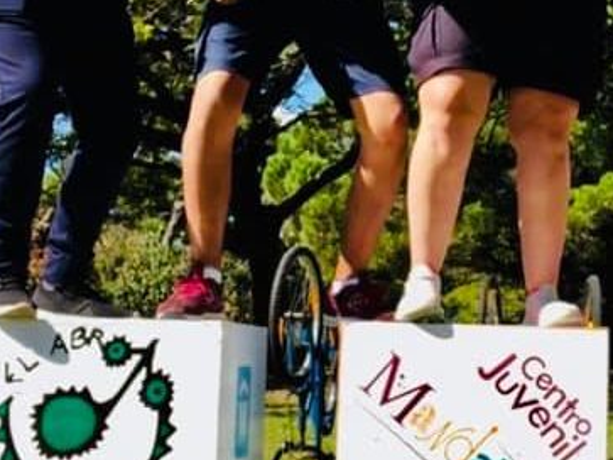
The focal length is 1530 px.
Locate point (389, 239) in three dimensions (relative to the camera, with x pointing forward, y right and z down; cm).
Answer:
(1826, 99, 11)

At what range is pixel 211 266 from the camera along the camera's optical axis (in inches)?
166

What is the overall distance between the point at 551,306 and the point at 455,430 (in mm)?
445

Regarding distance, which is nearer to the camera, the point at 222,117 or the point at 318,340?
the point at 222,117

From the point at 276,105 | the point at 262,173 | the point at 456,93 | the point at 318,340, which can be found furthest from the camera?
the point at 262,173

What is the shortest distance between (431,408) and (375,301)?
763 mm

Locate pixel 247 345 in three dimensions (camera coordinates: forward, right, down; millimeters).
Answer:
(4075, -154, 305)

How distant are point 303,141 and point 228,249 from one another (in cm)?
349

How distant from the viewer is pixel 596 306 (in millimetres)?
6940

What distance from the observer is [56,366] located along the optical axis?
3.79m

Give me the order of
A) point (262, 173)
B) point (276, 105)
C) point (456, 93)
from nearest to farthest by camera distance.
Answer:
point (456, 93)
point (276, 105)
point (262, 173)

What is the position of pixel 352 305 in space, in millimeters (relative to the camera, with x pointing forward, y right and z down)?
(4396, 132, 215)

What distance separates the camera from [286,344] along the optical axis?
7152mm

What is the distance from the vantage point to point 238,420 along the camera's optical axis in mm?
3936

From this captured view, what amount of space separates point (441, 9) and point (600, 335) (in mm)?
950

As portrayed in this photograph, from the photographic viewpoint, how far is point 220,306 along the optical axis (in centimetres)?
415

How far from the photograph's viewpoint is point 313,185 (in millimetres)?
17619

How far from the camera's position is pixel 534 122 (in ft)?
13.2

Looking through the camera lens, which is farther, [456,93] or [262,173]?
[262,173]

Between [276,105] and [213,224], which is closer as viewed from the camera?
[213,224]

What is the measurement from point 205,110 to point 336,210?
15.4 metres

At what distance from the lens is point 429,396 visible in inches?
147

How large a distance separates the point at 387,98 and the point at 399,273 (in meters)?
15.2
